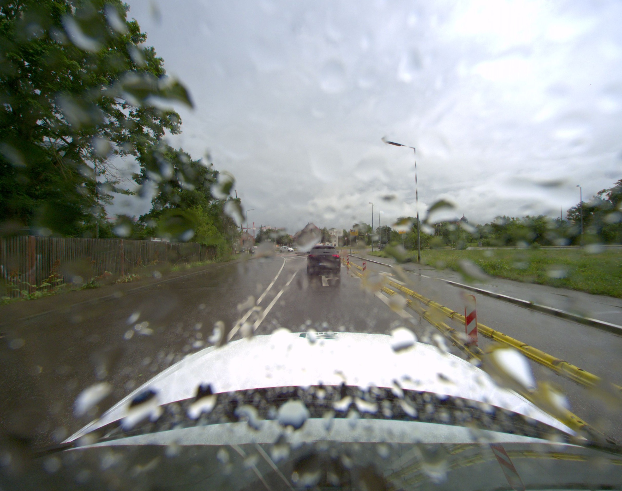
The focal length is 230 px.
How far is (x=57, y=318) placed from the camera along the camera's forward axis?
5.92 metres

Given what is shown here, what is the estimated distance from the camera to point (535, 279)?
26.1 ft

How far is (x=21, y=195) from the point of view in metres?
14.0

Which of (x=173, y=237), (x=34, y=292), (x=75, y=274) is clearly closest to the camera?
(x=34, y=292)

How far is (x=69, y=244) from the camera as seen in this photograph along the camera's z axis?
30.1 feet

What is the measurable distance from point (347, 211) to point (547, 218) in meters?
52.1

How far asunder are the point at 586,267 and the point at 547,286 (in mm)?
5672

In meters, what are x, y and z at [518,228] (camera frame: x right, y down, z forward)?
(54.11, -4.19, 62.07)

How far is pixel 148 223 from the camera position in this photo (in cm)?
3144

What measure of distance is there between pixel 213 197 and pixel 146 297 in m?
23.1

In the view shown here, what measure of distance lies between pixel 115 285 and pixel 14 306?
3.15 metres

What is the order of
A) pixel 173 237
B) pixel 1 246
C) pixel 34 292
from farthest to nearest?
pixel 173 237 → pixel 34 292 → pixel 1 246

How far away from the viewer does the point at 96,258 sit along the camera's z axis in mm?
10401

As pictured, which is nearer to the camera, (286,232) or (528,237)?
(286,232)

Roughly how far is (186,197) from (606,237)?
87233 millimetres

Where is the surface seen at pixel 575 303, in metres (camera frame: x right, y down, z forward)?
(5.95, 1.35, 5.32)

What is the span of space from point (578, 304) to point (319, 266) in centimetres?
843

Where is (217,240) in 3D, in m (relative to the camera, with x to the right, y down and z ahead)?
(-11.09, -0.43, 26.38)

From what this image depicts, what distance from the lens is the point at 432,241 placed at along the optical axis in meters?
39.9

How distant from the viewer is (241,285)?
935 cm

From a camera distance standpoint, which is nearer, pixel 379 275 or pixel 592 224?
pixel 379 275

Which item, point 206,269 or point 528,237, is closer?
point 206,269

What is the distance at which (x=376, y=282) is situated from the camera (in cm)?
851
